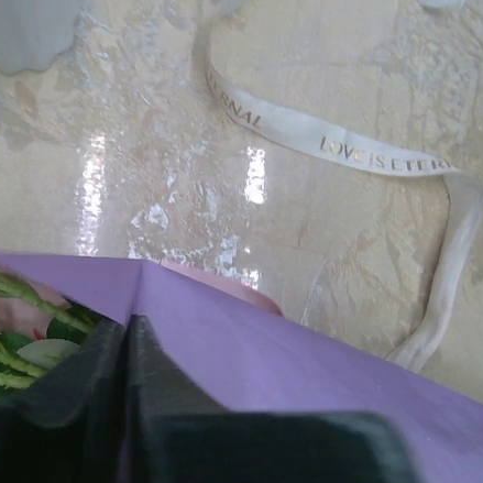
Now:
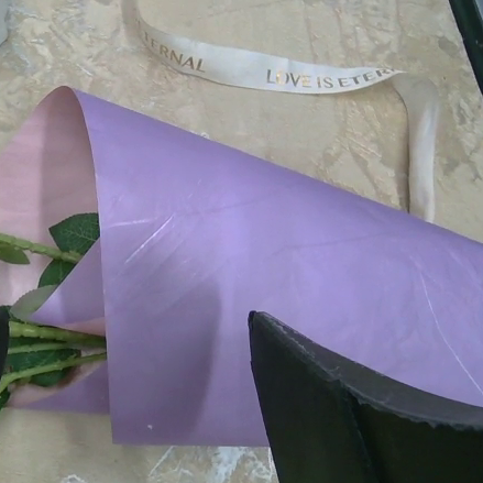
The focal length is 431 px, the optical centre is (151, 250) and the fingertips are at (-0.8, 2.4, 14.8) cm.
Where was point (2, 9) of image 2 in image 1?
[73, 12]
